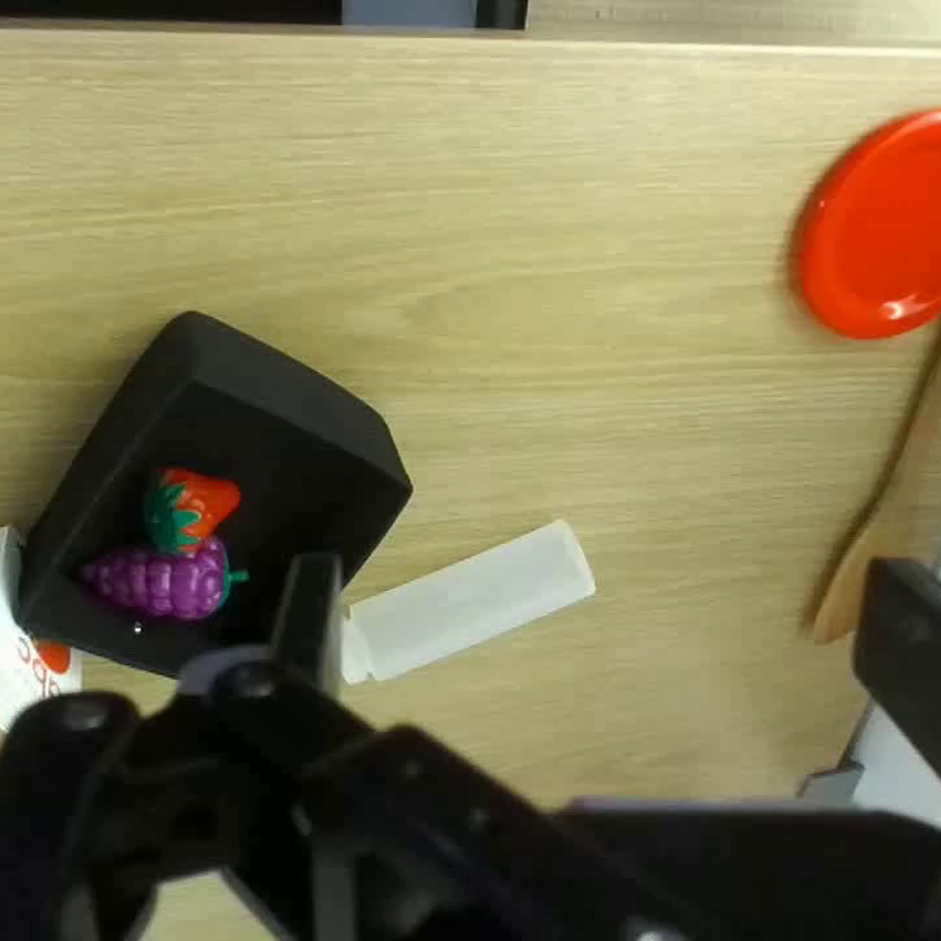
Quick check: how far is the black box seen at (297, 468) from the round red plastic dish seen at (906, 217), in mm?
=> ~379 millimeters
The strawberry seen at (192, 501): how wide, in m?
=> ~0.044 meters
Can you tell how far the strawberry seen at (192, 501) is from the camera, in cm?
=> ~48.5 centimeters
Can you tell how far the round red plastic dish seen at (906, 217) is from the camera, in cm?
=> ~55.5 centimeters
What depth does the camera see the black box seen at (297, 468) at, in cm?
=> ~54.0 centimeters
